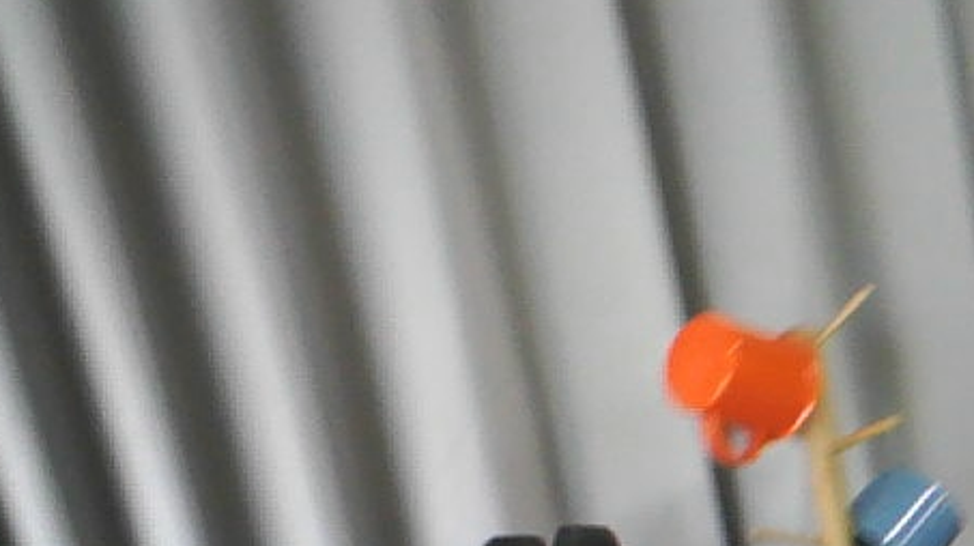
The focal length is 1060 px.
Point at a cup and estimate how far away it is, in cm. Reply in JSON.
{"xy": [753, 383], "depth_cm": 60.3}
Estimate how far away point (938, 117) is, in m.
0.83
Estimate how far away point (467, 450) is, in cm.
71.7
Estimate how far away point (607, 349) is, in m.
0.77
